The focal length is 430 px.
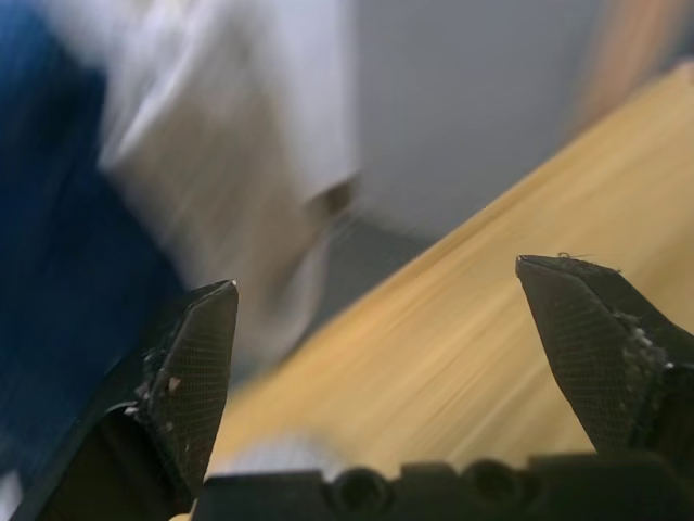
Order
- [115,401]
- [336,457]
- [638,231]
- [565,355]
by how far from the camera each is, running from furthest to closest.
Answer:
1. [638,231]
2. [336,457]
3. [565,355]
4. [115,401]

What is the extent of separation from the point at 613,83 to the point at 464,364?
1.125ft

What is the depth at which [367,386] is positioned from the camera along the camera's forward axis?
221mm

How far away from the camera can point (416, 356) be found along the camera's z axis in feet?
0.757

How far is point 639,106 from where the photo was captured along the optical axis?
395 mm

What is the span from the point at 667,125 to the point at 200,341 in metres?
0.445

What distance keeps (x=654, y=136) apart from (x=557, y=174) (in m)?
0.116

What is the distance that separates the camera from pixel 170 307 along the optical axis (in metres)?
0.083

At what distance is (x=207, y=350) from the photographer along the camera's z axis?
82mm

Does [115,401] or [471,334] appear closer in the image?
[115,401]

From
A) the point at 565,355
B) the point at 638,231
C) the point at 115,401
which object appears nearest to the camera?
the point at 115,401

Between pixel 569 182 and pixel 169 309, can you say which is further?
pixel 569 182

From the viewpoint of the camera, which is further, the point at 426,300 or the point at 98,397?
the point at 426,300

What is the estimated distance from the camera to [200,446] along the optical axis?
0.075m

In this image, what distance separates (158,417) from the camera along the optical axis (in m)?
0.062

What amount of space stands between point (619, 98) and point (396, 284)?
12.77 inches

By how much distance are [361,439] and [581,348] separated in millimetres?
147

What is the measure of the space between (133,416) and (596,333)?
0.247 ft

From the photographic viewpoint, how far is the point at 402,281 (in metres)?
0.266

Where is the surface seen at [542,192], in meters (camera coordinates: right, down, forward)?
(0.138, -0.048, 0.309)

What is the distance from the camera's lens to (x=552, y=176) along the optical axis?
0.321m

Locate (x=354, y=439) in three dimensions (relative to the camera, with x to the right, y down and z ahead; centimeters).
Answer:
(0.1, 8.6, 20.3)

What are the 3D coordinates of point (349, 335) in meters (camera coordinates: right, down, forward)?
(-0.001, 0.043, 0.242)
